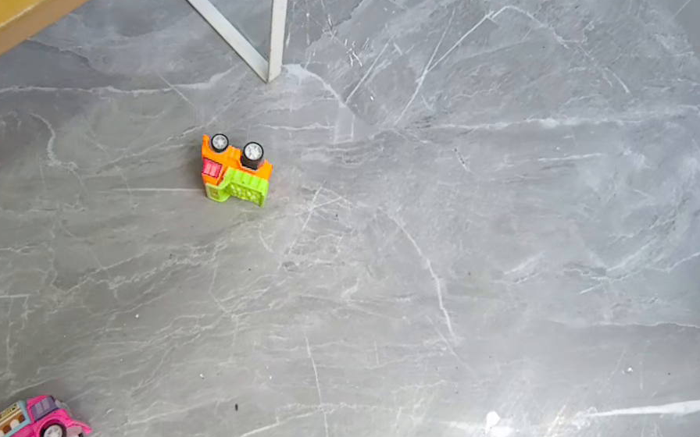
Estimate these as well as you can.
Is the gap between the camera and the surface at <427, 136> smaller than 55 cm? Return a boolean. true
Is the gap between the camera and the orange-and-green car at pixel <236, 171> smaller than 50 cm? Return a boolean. true
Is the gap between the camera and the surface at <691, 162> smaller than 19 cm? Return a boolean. false
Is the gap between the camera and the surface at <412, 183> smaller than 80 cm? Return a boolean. true
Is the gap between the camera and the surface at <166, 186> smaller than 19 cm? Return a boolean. false
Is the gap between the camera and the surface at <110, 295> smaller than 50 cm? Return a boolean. true
